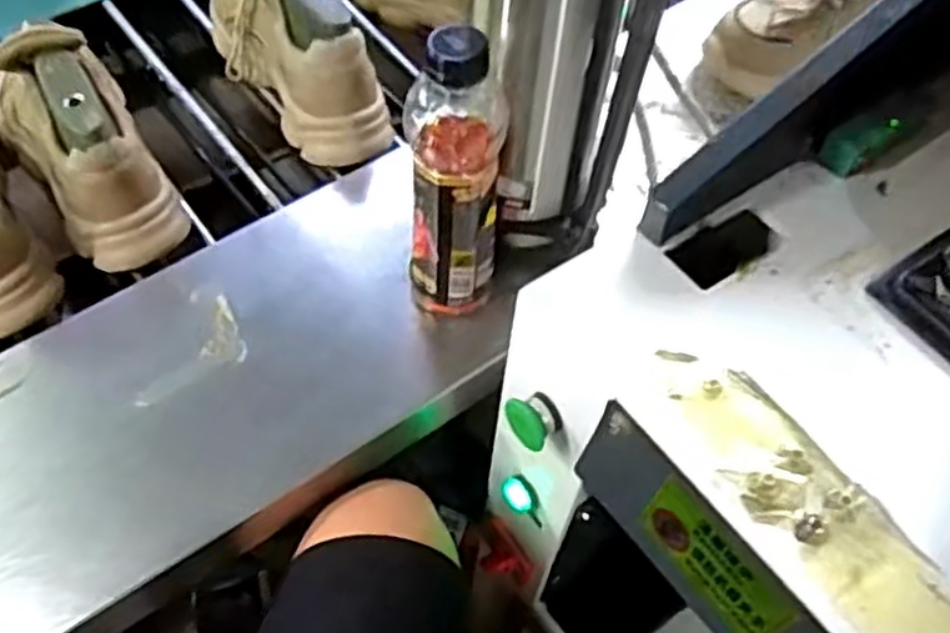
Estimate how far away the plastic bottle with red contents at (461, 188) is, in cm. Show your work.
Opposite edges: (455, 23), (454, 316)
Actual size ≈ 21.2 cm
Apparent size = √((455 - 454)² + (316 - 23)²) = 293 px
Focal length ≈ 840 px
Depth = focal length · actual size / apparent size = 840 · 21.2 / 293 = 60.8 cm
